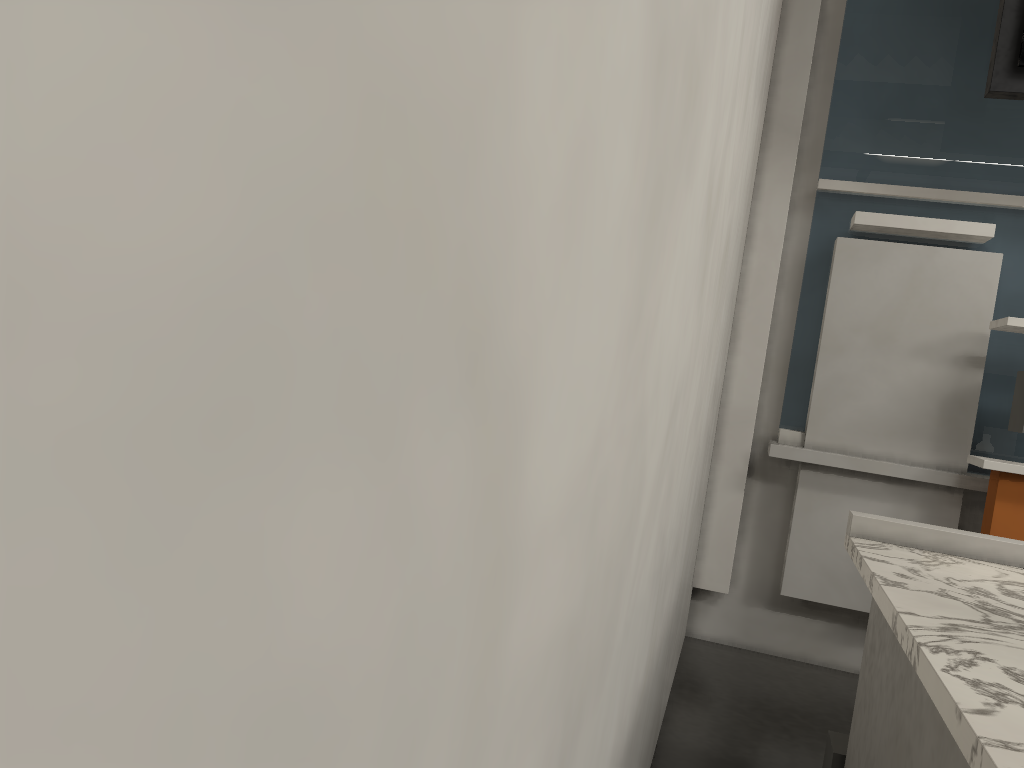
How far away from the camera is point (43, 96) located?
13.8 centimetres

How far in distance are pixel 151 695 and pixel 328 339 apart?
0.099 metres

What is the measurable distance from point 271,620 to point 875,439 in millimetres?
3570

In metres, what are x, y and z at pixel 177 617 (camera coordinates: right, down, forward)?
(-0.073, 0.051, 0.194)

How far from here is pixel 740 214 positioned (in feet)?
9.101

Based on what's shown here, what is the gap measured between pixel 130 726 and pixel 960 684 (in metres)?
1.277

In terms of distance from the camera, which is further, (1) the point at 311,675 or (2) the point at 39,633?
(1) the point at 311,675

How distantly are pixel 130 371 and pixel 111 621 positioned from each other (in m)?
0.049

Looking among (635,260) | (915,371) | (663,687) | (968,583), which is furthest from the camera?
(915,371)

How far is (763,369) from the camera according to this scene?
3759 mm

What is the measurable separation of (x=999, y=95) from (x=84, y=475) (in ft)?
11.808

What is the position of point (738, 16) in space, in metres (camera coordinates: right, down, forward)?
(0.377, -0.612, 1.477)

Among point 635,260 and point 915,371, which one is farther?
point 915,371

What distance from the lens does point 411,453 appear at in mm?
316

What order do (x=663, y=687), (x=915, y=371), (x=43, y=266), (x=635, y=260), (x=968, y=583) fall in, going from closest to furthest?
(x=43, y=266) < (x=635, y=260) < (x=968, y=583) < (x=663, y=687) < (x=915, y=371)

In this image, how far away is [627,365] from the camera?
2.693 ft

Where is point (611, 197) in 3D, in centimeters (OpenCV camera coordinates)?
(6.9, -13.0, 61.6)

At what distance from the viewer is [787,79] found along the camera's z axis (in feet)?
11.811

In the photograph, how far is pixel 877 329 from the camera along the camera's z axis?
3.473 m

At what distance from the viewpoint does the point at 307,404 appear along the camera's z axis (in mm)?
236

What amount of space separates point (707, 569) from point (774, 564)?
0.305 m

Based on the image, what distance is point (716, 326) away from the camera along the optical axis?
7.763ft

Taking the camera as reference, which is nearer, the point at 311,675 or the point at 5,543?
the point at 5,543
